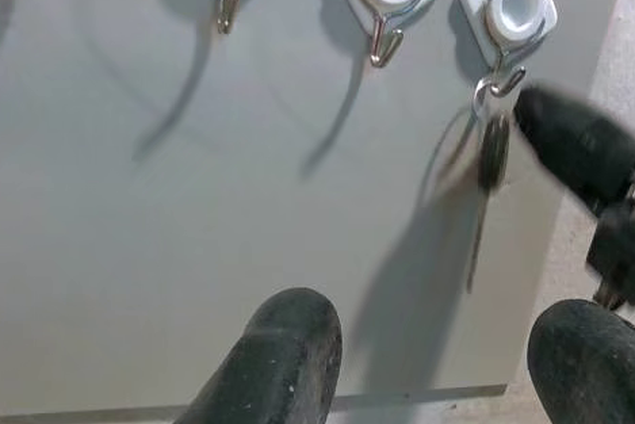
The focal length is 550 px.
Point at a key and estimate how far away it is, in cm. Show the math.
Location: (494, 140)
Opposite edges: (470, 292), (500, 113)
Span in the image = sqrt((500 - 470)^2 + (292 - 113)^2) = 181 px
Actual span ≈ 8.9 cm
Depth = focal length * actual span / span in the image = 550 * 8.9 / 181 = 27.0 cm
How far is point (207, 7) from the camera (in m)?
0.193
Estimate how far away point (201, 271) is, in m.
0.224
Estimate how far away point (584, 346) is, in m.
0.086
